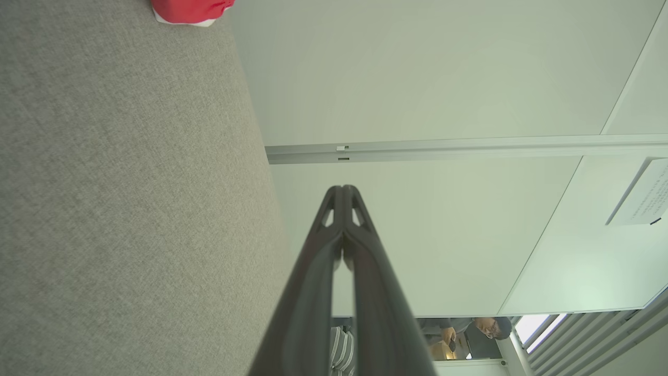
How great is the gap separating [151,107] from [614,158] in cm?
109.8

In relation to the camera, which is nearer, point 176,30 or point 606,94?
point 176,30

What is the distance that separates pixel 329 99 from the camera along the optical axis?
2.200 feet

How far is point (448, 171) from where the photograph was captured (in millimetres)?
792

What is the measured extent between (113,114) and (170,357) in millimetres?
183

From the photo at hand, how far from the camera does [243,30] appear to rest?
0.577 metres

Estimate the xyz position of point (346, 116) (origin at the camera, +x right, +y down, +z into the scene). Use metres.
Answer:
(0.034, -0.195, 0.696)

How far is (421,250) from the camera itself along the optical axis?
102.2 centimetres

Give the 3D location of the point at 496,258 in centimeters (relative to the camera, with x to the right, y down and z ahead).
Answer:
(64.4, 28.1, 102.1)

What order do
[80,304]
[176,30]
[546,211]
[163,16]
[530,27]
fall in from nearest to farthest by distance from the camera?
1. [80,304]
2. [163,16]
3. [176,30]
4. [530,27]
5. [546,211]

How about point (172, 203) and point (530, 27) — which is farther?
point (530, 27)

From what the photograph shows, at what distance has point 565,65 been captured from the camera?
0.577m

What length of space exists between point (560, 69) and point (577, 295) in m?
1.085

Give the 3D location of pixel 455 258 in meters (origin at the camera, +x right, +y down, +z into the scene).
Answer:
(0.486, 0.283, 1.034)

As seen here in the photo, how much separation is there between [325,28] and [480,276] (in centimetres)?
111.0

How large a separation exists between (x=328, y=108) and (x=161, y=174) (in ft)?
1.804

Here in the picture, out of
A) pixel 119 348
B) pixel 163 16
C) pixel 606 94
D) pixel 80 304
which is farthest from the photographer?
pixel 606 94

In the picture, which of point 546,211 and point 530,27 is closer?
point 530,27

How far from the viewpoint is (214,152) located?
25.7cm

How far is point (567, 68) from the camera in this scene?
581 millimetres

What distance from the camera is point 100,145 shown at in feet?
0.466

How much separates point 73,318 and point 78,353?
0.021 meters

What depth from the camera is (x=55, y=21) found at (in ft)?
0.376
